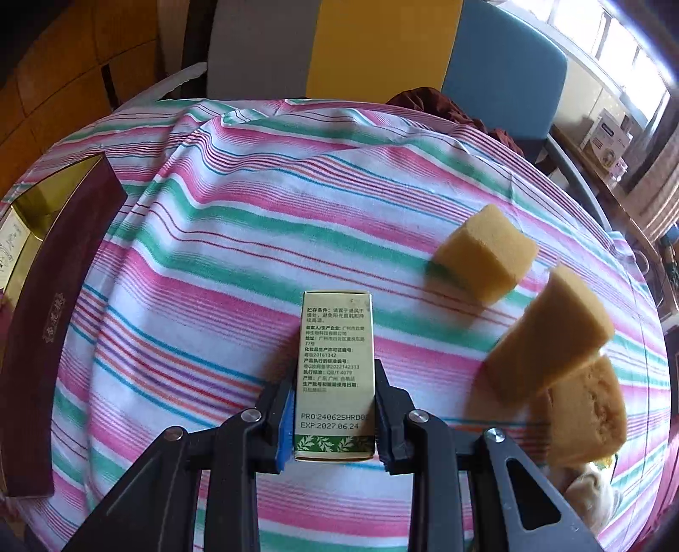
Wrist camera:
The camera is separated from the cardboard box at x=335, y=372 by 9.8 cm.
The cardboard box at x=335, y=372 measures 3.0 cm across.
